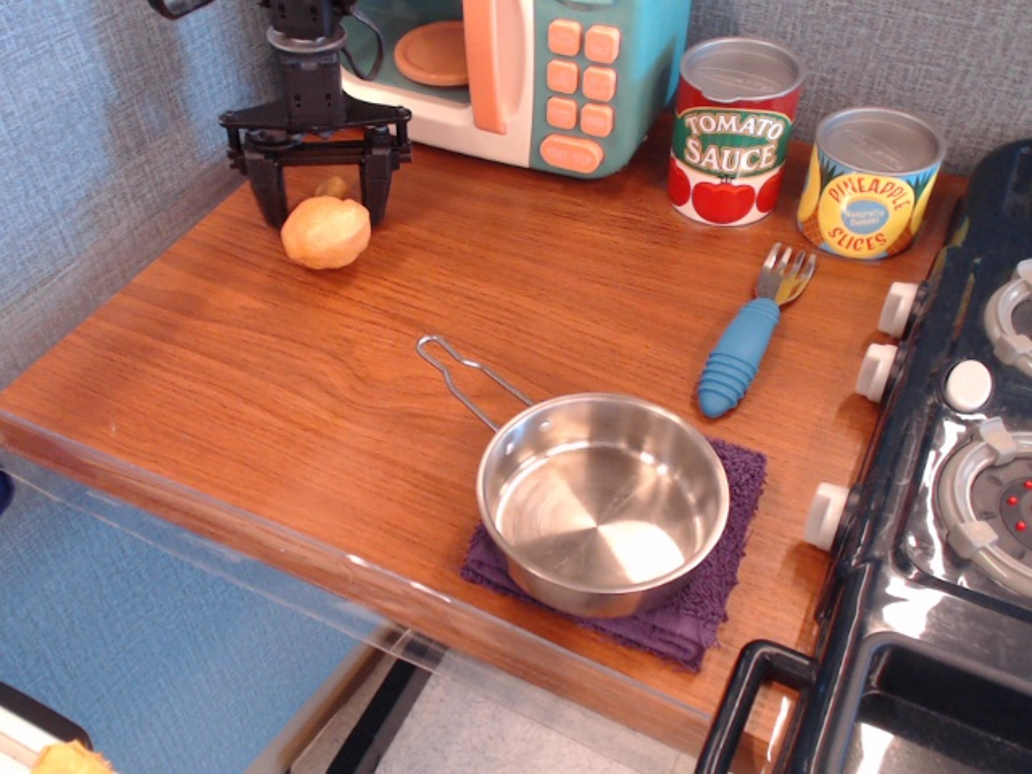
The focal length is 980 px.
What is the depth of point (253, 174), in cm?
53.9
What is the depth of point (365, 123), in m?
0.533
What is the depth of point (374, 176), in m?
0.549
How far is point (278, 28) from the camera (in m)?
0.494
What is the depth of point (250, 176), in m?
0.540
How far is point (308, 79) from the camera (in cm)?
51.1
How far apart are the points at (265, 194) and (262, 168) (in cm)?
1.6
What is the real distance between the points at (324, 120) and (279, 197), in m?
0.062
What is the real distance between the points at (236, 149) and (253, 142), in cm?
1.2
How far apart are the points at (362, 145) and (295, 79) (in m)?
0.053
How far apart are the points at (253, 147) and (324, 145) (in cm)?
3.8
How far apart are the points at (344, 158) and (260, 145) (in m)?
0.046
